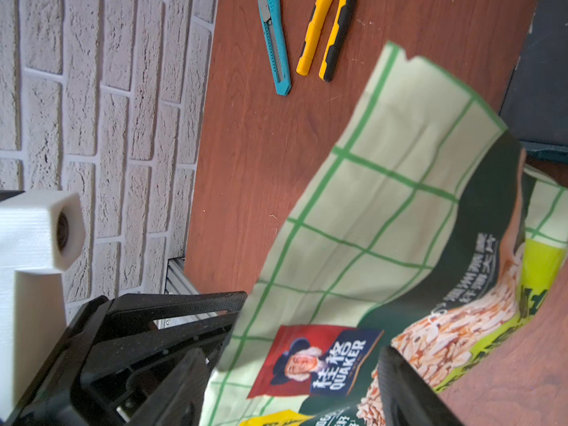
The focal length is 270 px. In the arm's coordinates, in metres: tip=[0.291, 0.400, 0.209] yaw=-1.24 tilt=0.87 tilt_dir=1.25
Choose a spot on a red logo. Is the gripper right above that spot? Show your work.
Red logo: pixel (319, 363)
Where the gripper would land: (317, 353)
Gap right in the image: about -0.003 m
Gap up in the image: about -0.006 m
Image right, in the arm's axes = (cos(yaw), sin(yaw)) = (cos(-1.24), sin(-1.24)) = (0.325, -0.946)
Image up, in the arm's axes = (-sin(yaw), cos(yaw)) = (0.946, 0.325)
Move = gap right * image right + gap up * image up = -0.003 * (0.325, -0.946) + (-0.006) * (0.946, 0.325) = (-0.007, 0.001) m
Target = tip + move = (0.291, 0.400) + (-0.007, 0.001) = (0.284, 0.401) m
Distance to move = sqrt((-0.007)^2 + 0.001^2) = 0.007 m
Lined up (within 0.02 m)? 0.007 < 0.02, so yes
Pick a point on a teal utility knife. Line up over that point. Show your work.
Teal utility knife: pixel (275, 46)
Where the gripper would land: (317, 353)
Gap right in the image: about -0.208 m
Gap up in the image: about 0.268 m
Image right, in the arm's axes = (cos(yaw), sin(yaw)) = (cos(-1.24), sin(-1.24)) = (0.325, -0.946)
Image up, in the arm's axes = (-sin(yaw), cos(yaw)) = (0.946, 0.325)
Move = gap right * image right + gap up * image up = -0.208 * (0.325, -0.946) + 0.268 * (0.946, 0.325) = (0.186, 0.284) m
Target = tip + move = (0.291, 0.400) + (0.186, 0.284) = (0.477, 0.684) m
Distance to move = sqrt(0.186^2 + 0.284^2) = 0.339 m
Lined up to begin with (within 0.02 m)? 0.339 >= 0.02, so no
